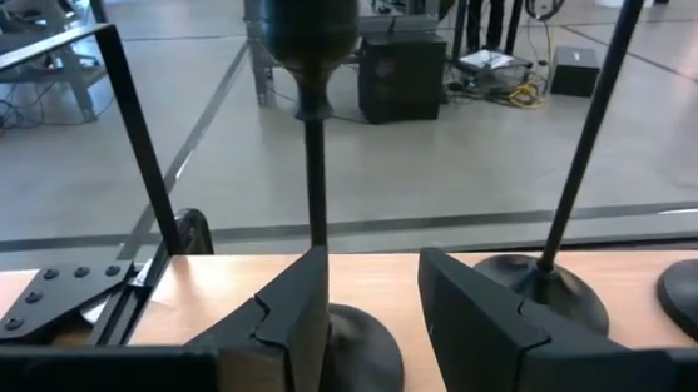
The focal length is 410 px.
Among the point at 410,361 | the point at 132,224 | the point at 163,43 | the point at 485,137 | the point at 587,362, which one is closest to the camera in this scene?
the point at 587,362

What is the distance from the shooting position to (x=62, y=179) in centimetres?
191.5

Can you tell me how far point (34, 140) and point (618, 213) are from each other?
297.8 cm

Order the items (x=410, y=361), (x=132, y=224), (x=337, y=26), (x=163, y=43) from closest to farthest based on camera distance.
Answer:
(x=337, y=26), (x=410, y=361), (x=132, y=224), (x=163, y=43)

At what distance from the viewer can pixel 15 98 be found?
8.384 ft

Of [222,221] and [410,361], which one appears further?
[222,221]

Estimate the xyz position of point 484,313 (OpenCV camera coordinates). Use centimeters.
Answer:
(2.3, 2.0, 7.0)

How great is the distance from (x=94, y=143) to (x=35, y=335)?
2408 millimetres

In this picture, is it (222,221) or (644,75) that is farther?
(644,75)

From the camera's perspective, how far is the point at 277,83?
3048 mm

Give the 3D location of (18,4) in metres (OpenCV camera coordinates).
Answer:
(-2.020, -1.171, 2.390)

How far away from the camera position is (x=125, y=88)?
0.189m

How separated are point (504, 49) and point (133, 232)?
103.96 inches

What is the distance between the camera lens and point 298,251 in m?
1.505

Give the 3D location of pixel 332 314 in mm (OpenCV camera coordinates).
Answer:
(-8, 57, 196)

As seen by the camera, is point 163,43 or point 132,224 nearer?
point 132,224

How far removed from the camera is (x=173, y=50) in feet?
12.641

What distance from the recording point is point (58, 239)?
1539 mm

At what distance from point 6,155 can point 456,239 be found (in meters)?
2.363

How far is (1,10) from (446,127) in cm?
278.6

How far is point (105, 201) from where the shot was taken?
5.782 ft

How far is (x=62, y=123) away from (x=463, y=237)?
2481 mm

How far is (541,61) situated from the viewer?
9.260 ft
